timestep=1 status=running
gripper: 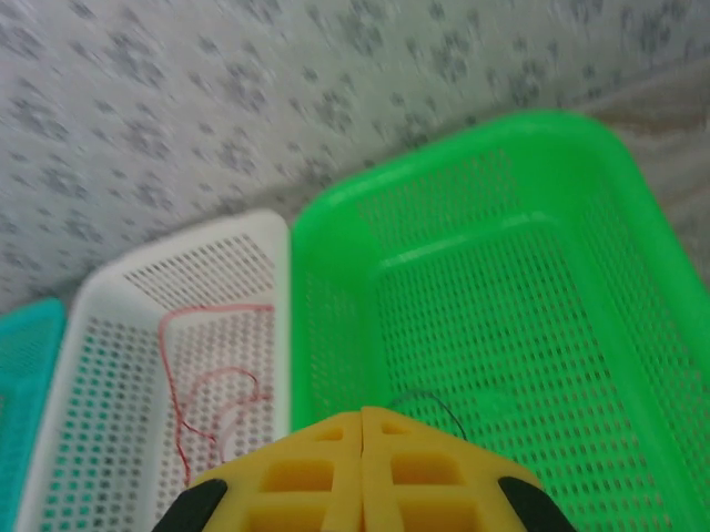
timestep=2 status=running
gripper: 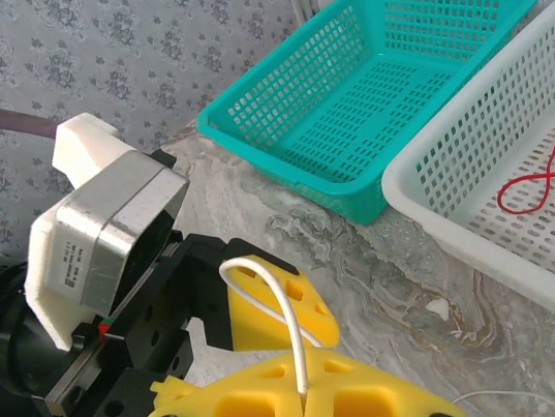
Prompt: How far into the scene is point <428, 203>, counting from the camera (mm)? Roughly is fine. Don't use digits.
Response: three hundred sixty-four millimetres

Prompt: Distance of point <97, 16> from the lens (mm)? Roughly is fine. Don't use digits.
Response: six hundred twenty millimetres

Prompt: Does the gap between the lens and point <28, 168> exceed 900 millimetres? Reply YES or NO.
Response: NO

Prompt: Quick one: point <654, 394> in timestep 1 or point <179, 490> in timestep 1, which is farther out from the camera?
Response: point <179, 490> in timestep 1

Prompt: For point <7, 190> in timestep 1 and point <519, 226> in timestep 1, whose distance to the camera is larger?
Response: point <7, 190> in timestep 1

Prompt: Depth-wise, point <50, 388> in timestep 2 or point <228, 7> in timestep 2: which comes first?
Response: point <50, 388> in timestep 2

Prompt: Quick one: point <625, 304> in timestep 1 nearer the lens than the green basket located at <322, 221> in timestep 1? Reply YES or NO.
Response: YES

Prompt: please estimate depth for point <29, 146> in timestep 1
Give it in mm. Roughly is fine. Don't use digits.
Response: four hundred five millimetres

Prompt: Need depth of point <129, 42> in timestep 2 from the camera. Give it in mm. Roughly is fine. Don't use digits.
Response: six hundred sixty-four millimetres

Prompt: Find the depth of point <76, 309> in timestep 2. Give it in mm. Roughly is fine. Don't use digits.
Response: one hundred fifty millimetres

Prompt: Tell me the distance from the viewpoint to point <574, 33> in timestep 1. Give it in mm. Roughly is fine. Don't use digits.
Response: three hundred seventy-two millimetres

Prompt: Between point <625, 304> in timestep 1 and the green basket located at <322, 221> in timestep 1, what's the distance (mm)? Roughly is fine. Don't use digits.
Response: two hundred forty-one millimetres

